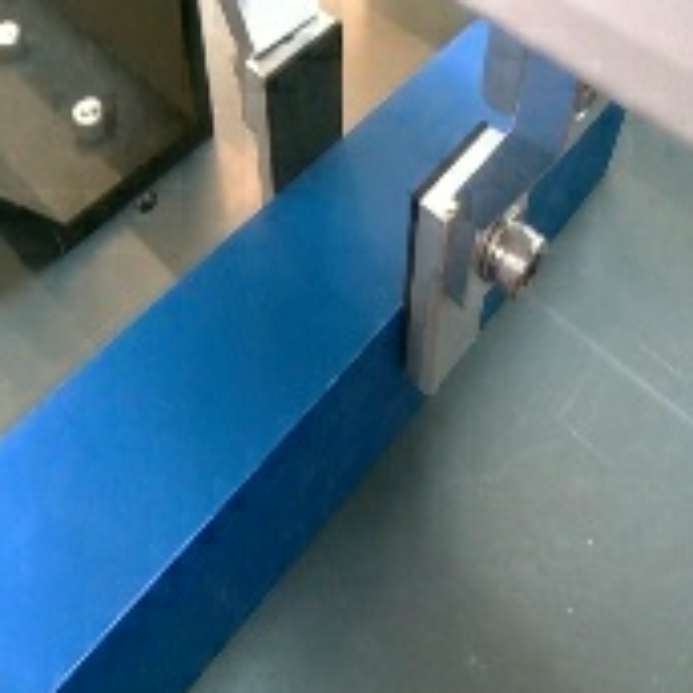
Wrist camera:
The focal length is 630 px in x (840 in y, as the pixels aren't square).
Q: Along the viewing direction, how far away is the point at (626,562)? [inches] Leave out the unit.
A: 5.5
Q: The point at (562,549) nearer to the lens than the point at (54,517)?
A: No.
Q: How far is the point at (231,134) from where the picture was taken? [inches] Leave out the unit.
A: 8.4
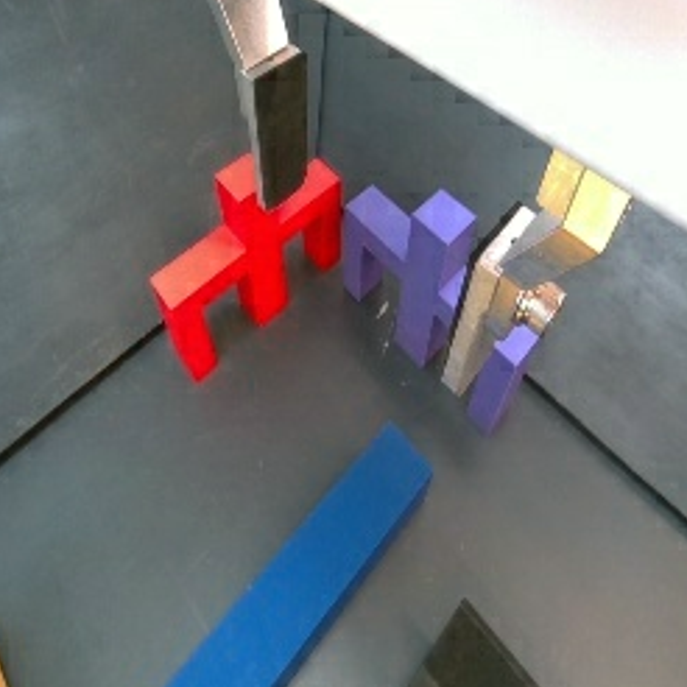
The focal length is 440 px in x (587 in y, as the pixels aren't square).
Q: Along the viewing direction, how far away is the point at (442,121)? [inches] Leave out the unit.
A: 14.0
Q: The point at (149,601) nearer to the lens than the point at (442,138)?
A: Yes.
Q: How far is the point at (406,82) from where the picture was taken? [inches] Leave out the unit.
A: 14.6
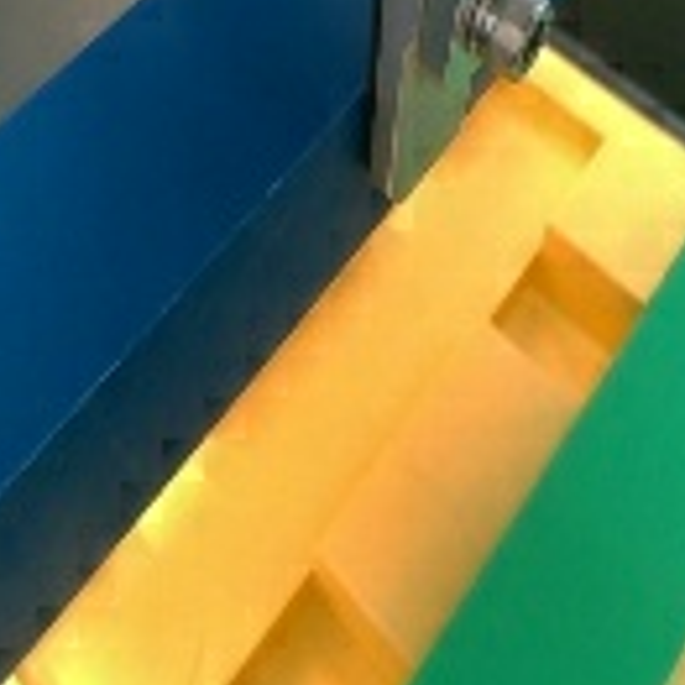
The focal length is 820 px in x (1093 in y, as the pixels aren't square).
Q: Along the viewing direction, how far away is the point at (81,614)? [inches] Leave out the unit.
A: 8.1
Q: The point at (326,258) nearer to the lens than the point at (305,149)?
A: No.
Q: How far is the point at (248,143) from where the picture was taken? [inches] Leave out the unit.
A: 5.0
